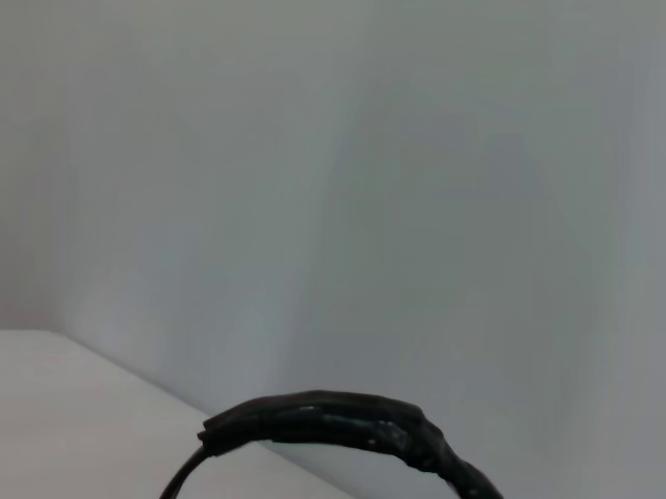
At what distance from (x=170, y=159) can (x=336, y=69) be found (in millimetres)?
258

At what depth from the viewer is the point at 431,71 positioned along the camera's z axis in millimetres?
541

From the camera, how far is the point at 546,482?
463 mm

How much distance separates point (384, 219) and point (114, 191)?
42.0cm

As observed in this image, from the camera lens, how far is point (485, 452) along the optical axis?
0.493 m

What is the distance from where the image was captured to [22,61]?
38.48 inches

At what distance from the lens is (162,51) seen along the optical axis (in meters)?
0.769

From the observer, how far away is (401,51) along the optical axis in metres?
0.560

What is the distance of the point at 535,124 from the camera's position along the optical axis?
0.482 meters

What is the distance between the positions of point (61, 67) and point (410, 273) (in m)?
0.649

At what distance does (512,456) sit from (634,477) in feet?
0.281

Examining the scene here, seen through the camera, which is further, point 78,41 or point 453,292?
point 78,41

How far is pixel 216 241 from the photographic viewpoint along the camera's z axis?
0.698 meters

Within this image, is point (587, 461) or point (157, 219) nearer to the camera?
point (587, 461)

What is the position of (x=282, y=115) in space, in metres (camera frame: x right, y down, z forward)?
(-0.059, -0.139, 0.646)

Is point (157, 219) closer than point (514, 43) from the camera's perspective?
No

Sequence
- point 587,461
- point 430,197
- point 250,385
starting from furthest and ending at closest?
point 250,385, point 430,197, point 587,461

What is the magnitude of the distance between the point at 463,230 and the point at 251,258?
24.7 centimetres

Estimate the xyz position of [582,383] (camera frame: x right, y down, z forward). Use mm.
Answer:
(172, 94, 452)

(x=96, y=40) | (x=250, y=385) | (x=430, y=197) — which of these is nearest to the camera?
(x=430, y=197)

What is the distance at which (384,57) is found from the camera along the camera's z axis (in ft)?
1.874

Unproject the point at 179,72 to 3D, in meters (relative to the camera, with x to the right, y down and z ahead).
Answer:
(-0.189, -0.211, 0.748)

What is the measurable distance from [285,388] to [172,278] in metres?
0.213
